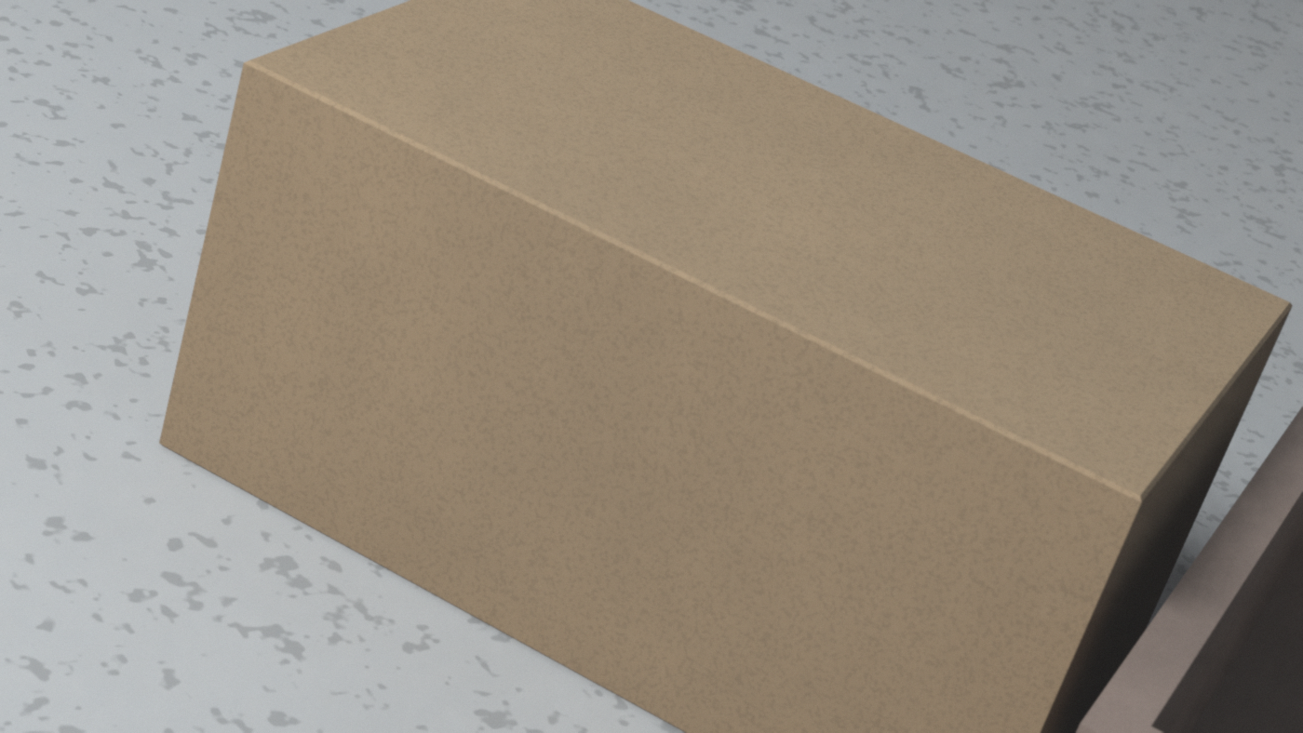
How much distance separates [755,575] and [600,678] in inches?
1.87

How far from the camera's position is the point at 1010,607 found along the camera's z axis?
49.5 centimetres

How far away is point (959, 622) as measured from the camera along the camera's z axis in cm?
50.1

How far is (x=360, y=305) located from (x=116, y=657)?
0.296ft

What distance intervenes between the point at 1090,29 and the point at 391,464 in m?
0.566

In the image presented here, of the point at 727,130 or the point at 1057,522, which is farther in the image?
the point at 727,130

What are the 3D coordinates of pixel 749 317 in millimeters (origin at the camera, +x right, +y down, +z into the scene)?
(19, -10, 500)

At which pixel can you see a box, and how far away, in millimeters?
(704, 371), 509 millimeters

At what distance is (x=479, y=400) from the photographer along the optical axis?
0.535 m

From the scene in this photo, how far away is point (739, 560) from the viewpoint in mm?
519

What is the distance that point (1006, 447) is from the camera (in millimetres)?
484

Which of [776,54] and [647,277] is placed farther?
[776,54]

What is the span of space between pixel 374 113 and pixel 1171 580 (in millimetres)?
255

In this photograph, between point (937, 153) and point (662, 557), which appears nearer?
point (662, 557)

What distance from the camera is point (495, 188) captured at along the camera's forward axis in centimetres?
51.7

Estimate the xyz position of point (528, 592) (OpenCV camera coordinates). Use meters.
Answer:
(-0.026, 0.048, 0.545)

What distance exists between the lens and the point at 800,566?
513mm

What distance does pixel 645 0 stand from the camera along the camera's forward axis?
3.027 ft
